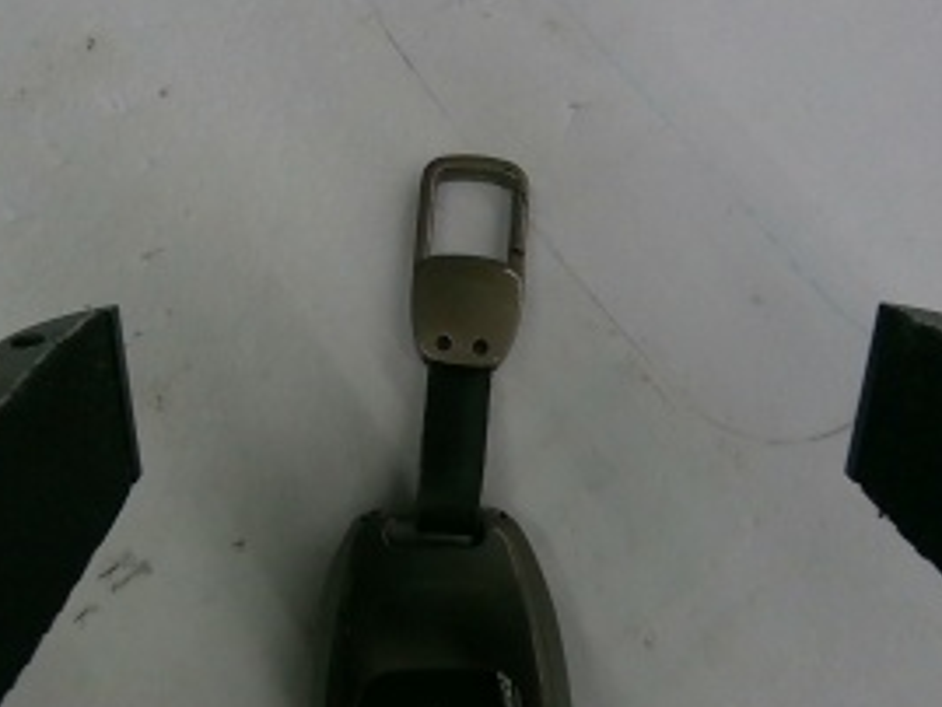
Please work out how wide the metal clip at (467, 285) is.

2.0 cm

